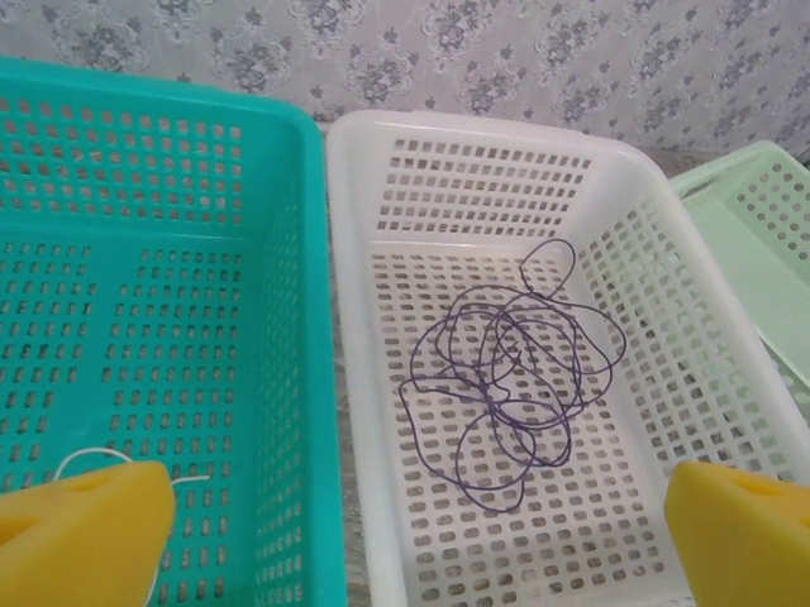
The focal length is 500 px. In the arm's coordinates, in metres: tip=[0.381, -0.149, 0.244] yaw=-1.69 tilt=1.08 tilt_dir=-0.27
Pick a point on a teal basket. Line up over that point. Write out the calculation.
Teal basket: at (167, 331)
Where the gripper would land: (334, 569)
Offset right in the picture ≈ -0.110 m
Offset up in the picture ≈ 0.143 m
Picture right, in the arm's axes = (cos(yaw), sin(yaw)) = (cos(-1.69), sin(-1.69)) = (-0.119, -0.993)
Picture up, in the arm's axes = (-sin(yaw), cos(yaw)) = (0.993, -0.119)
Move = offset right · picture right + offset up · picture up = -0.110 · (-0.119, -0.993) + 0.143 · (0.993, -0.119) = (0.155, 0.092) m
New position = tip + move = (0.381, -0.149) + (0.155, 0.092) = (0.536, -0.057) m
Length of the move = √(0.155² + 0.092²) = 0.180 m
Lined up before moving (within 0.02 m)? 0.180 ≥ 0.02, so no
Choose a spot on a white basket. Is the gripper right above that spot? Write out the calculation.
White basket: at (443, 199)
Where the gripper would land: (334, 569)
Offset right in the picture ≈ 0.067 m
Offset up in the picture ≈ 0.272 m
Picture right, in the arm's axes = (cos(yaw), sin(yaw)) = (cos(-1.69), sin(-1.69)) = (-0.119, -0.993)
Picture up, in the arm's axes = (-sin(yaw), cos(yaw)) = (0.993, -0.119)
Move = offset right · picture right + offset up · picture up = 0.067 · (-0.119, -0.993) + 0.272 · (0.993, -0.119) = (0.262, -0.099) m
New position = tip + move = (0.381, -0.149) + (0.262, -0.099) = (0.643, -0.248) m
Length of the move = √(0.262² + (-0.099)²) = 0.280 m
Lined up (within 0.02 m)? 0.280 ≥ 0.02, so no
